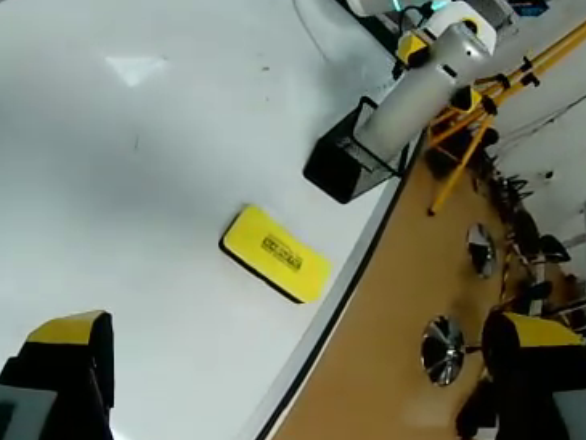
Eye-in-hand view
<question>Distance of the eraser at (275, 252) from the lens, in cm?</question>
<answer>It's roughly 32.3 cm from the lens.</answer>
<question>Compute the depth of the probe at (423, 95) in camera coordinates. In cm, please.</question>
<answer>I'd say 29.2 cm.</answer>
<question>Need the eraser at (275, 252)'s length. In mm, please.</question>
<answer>I'd say 113 mm.</answer>
